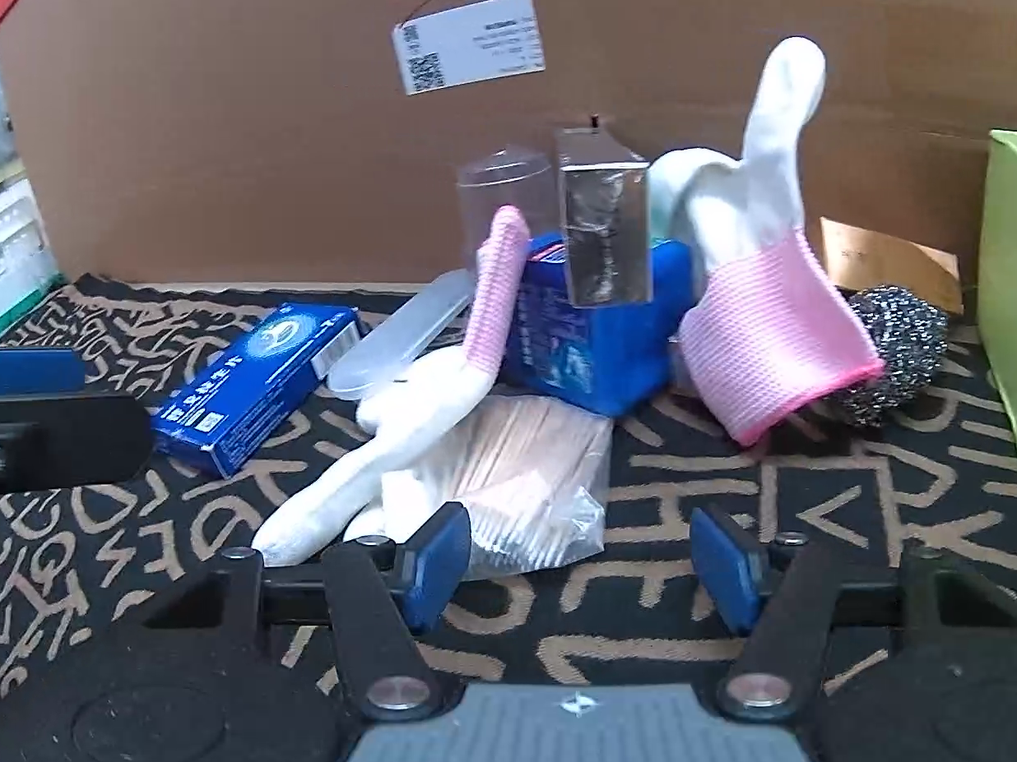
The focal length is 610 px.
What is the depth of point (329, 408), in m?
0.258
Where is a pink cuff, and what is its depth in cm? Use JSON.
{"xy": [494, 292], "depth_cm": 20.2}
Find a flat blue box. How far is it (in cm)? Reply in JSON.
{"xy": [256, 376], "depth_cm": 25.4}
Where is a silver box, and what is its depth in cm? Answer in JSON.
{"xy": [602, 228], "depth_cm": 15.6}
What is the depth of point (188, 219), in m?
0.401
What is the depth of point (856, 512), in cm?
17.7
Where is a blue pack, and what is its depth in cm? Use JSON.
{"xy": [592, 336], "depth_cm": 20.5}
